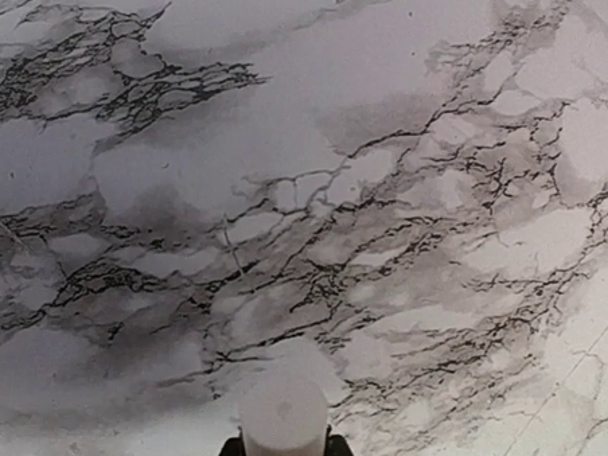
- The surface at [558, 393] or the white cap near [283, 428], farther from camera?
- The surface at [558, 393]
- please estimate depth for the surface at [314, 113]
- About 7.0 in
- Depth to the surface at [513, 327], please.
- About 6.8 in
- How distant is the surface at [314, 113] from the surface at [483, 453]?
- About 6.2 in
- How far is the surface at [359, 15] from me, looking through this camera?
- About 7.4 in
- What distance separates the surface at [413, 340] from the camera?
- About 6.6 in
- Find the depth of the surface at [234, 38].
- About 7.0 in
